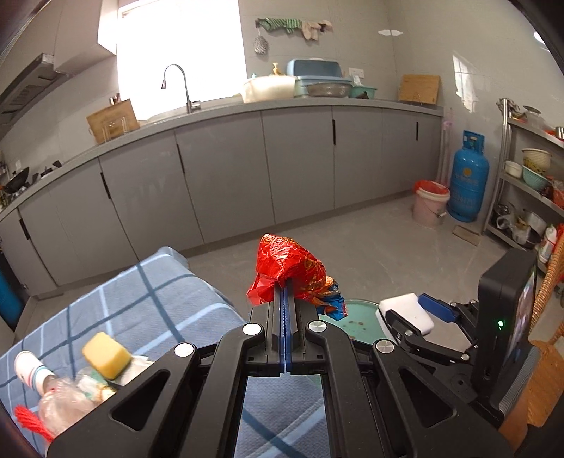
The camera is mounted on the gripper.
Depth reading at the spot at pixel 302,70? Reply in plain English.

By my estimate, the spot at pixel 302,70 is 117.8 cm from the camera.

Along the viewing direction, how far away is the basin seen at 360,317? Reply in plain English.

The camera sees the basin seen at 360,317 at a depth of 41.4 cm.

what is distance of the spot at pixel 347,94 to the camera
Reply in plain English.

The depth of the spot at pixel 347,94 is 109.8 cm.

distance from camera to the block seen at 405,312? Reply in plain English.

The z-distance from the camera to the block seen at 405,312 is 20.3 cm.

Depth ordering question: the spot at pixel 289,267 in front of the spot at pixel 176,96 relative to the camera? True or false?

True

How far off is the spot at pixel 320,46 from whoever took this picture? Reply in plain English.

The spot at pixel 320,46 sits 128.2 cm from the camera.

